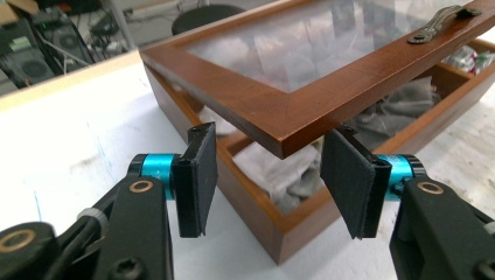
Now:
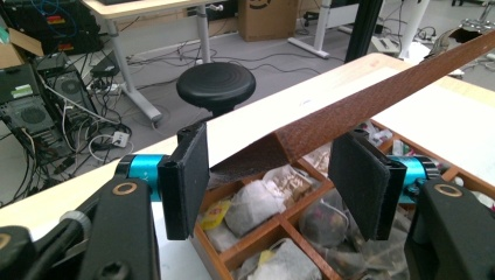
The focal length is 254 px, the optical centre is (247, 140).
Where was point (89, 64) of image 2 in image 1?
[88, 24]
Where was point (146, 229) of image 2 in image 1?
on the gripper
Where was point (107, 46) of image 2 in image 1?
[105, 4]
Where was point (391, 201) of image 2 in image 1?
on the gripper
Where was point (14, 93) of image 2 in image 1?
[12, 46]
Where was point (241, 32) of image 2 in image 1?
out of view
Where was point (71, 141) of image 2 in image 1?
hidden
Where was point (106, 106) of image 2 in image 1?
hidden
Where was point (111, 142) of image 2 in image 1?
hidden
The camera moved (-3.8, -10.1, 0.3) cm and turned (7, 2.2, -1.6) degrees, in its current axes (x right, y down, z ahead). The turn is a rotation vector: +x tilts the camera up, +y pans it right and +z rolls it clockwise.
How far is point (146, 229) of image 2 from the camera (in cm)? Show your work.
Match in image 1: it moves with the camera, so can't triangulate
Estimated depth ≈ 5.5 cm
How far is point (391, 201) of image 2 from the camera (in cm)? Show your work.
Match in image 1: it moves with the camera, so can't triangulate
Estimated depth ≈ 7.4 cm
